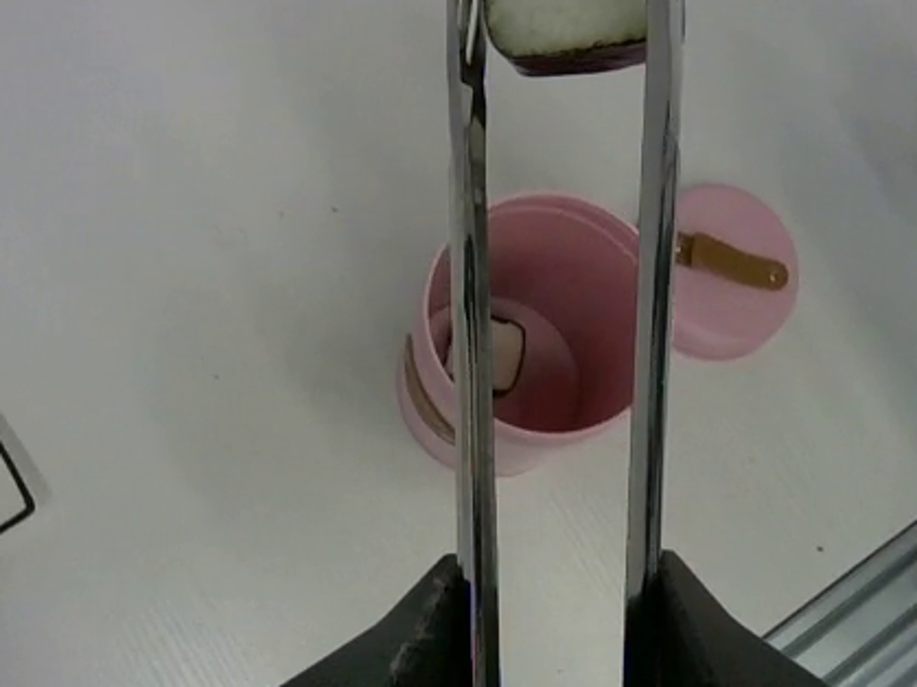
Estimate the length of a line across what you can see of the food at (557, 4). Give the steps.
Physical span: about 2.3 cm
Edges: (486, 4), (644, 4)
Span in the image = 644 - 486 = 158 px
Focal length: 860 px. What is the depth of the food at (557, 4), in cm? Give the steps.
Depth = focal length * physical span / span in the image = 860 * 2.3 / 158 = 12.5 cm
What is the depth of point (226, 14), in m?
0.482
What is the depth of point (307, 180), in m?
0.482
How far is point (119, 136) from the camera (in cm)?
46.0
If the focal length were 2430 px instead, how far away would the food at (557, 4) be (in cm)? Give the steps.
Depth = focal length * physical span / span in the image = 2430 * 2.3 / 158 = 35.4 cm
